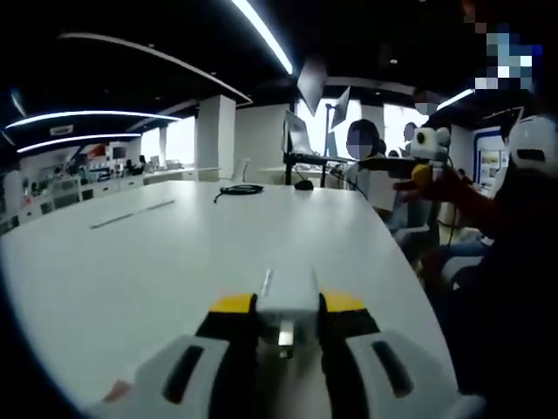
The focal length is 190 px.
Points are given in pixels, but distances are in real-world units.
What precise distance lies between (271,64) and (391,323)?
4.004 m

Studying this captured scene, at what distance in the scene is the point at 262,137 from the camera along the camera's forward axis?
517.0 cm

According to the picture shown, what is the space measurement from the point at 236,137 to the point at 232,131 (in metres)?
0.869

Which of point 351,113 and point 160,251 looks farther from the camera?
point 351,113

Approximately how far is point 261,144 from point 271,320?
18.241ft

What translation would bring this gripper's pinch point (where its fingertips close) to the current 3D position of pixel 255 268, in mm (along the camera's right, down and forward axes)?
(-28, 15, 71)

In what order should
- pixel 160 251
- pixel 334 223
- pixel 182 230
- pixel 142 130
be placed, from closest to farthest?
pixel 160 251, pixel 182 230, pixel 334 223, pixel 142 130

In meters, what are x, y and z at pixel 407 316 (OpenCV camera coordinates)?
(0.106, 0.091, 0.110)

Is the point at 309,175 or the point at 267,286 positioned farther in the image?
the point at 309,175

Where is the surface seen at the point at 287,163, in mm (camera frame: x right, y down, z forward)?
(25, -269, 1064)

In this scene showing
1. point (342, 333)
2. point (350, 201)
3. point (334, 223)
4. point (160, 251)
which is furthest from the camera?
point (350, 201)

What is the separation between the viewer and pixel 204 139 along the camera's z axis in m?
4.212

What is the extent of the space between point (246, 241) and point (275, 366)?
19.3cm

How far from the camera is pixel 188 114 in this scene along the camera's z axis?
16.704 feet

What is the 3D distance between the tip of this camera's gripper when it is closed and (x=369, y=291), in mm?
95

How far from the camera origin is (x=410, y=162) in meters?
0.300

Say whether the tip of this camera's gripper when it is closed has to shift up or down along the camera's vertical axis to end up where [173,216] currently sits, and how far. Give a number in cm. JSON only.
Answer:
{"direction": "up", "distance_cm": 3.5}

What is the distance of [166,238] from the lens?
0.250 m

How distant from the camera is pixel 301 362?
3.35 inches

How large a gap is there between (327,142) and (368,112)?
359.5 centimetres

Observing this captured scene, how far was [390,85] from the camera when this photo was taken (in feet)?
9.369

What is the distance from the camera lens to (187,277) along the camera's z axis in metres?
0.167

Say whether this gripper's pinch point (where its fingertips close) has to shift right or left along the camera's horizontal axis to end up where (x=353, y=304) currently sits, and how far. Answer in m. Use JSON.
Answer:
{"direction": "right", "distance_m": 0.040}

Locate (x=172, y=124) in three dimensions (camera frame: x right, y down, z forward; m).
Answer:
(-3.995, -3.058, 5.238)

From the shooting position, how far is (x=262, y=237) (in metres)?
0.277

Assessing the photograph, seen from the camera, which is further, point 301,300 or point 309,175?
point 309,175

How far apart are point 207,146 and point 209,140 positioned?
155 millimetres
